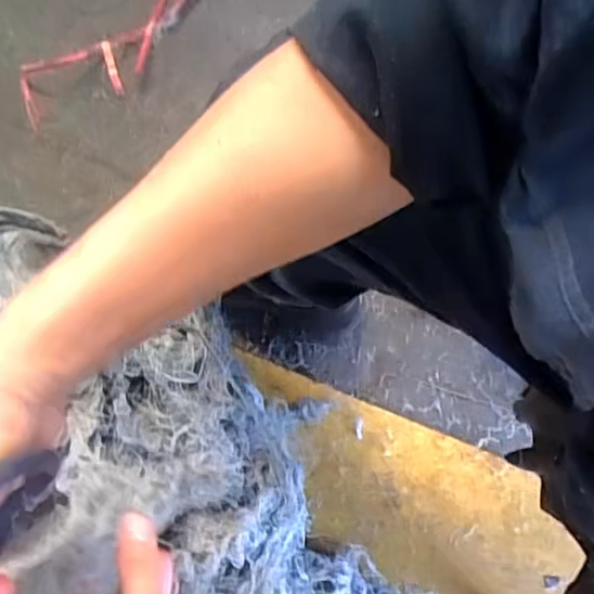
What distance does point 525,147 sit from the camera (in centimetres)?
25.9

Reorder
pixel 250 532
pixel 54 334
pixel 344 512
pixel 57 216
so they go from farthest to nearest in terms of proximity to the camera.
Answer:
pixel 57 216 > pixel 344 512 > pixel 250 532 > pixel 54 334

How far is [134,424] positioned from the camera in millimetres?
649

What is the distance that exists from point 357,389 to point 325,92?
1.866ft

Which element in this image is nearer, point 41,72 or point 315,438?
point 315,438

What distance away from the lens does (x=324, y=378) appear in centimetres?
79.4

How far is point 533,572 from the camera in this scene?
75.2cm

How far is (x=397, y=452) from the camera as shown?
0.775 meters

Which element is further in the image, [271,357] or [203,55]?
[203,55]

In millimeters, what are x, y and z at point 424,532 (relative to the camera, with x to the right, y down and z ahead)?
(149, 277, 753)

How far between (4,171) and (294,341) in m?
0.454

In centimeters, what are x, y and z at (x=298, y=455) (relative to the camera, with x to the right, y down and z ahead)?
(0.1, 16.6, 66.6)

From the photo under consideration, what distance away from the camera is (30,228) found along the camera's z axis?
69.0 cm

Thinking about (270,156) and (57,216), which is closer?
(270,156)

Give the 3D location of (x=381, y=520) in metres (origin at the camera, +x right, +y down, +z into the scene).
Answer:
(0.099, 0.264, 0.755)

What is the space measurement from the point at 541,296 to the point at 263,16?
816 mm

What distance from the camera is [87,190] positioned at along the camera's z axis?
0.841 meters

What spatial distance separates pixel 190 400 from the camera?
2.099 feet

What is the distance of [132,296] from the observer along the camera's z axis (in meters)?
0.273

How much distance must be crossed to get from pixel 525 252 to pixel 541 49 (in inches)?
2.91

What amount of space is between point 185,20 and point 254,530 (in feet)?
2.265

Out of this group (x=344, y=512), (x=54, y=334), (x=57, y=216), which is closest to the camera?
(x=54, y=334)

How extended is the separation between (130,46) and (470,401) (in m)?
0.664
